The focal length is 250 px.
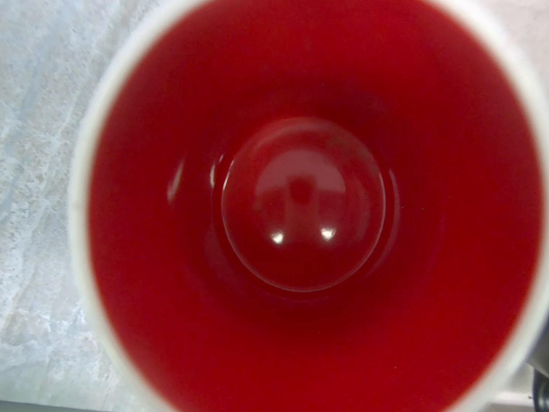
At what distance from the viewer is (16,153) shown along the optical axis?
0.537 ft

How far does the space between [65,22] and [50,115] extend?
0.166ft

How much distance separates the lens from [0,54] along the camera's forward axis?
162 mm

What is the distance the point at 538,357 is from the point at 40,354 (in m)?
0.270

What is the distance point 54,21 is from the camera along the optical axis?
0.157m

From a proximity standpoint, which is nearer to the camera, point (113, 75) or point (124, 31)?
point (113, 75)

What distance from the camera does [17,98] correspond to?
6.37 inches

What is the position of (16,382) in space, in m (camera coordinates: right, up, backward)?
(-0.171, -0.110, -0.172)

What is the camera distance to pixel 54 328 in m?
0.167

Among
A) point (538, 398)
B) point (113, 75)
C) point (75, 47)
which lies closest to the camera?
point (113, 75)

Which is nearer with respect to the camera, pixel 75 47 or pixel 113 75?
pixel 113 75

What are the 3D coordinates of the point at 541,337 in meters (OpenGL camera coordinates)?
(0.100, -0.046, -0.085)

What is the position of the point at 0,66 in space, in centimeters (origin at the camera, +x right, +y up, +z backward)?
(-16.1, 7.7, -16.2)

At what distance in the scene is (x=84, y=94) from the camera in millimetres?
158

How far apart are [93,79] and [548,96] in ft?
0.833

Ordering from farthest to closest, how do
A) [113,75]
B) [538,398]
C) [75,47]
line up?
1. [75,47]
2. [538,398]
3. [113,75]

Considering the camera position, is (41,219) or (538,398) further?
(41,219)

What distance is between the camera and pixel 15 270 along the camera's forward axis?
168mm

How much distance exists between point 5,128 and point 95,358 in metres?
0.144

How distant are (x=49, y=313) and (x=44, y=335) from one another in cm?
1.5

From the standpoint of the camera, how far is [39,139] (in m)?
0.162

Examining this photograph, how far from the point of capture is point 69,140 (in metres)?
0.160

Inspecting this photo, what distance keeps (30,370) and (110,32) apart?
0.206m
